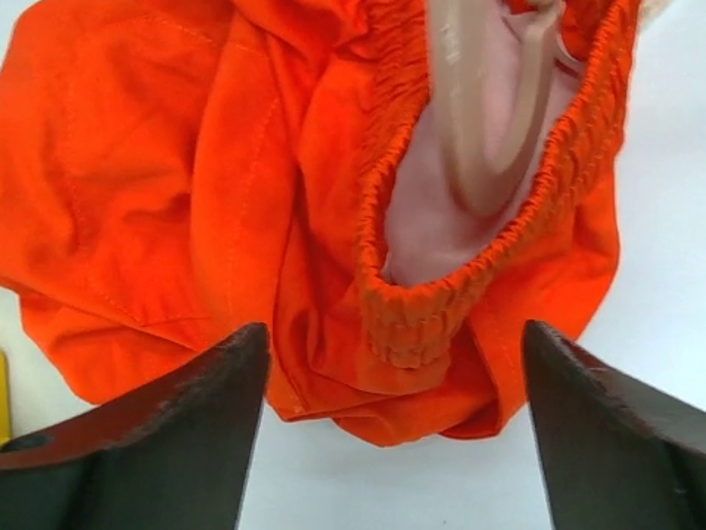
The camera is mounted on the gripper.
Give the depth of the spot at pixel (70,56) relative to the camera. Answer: The camera is 220 mm from the spot at pixel (70,56).
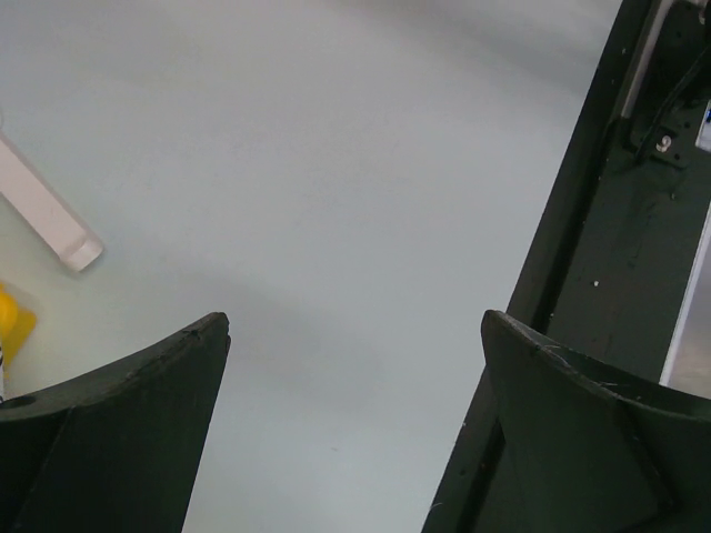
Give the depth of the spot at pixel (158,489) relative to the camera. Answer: The camera is 97 mm from the spot at pixel (158,489).
